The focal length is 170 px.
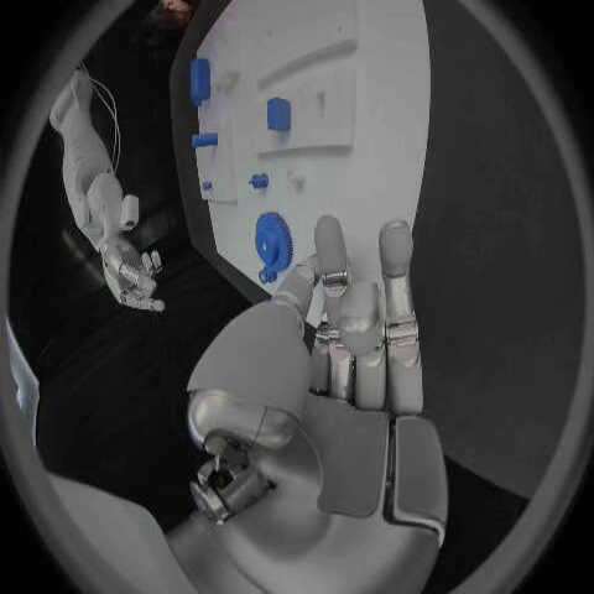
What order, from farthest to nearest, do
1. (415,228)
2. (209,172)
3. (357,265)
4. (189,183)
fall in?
(189,183) → (209,172) → (357,265) → (415,228)

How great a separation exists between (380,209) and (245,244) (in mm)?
235

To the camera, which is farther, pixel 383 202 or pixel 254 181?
pixel 254 181

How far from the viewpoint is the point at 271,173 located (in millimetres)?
180

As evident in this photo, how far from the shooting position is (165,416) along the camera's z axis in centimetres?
48.4

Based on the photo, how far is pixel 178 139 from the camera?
0.369 meters

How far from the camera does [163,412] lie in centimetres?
49.2

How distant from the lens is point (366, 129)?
0.318 feet

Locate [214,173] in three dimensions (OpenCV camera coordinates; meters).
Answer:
(-0.155, -0.181, 0.248)

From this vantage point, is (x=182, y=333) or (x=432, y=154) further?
(x=182, y=333)

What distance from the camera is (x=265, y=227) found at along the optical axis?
0.205 meters

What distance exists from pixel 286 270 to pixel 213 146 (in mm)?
215

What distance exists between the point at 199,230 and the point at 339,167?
1.697 feet

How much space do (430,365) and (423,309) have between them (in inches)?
2.32

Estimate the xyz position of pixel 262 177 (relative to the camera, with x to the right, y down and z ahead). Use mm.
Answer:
(-46, -118, 181)

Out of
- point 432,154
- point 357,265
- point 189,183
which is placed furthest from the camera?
point 189,183

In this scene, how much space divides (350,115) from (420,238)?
0.096 metres

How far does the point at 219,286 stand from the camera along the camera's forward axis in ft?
3.567

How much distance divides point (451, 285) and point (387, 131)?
108 millimetres

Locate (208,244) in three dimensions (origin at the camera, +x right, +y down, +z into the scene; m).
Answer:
(-0.283, -0.135, 0.461)

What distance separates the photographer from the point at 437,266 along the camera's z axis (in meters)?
0.113

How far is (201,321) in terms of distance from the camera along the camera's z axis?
2.847ft

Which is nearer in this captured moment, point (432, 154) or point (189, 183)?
point (432, 154)
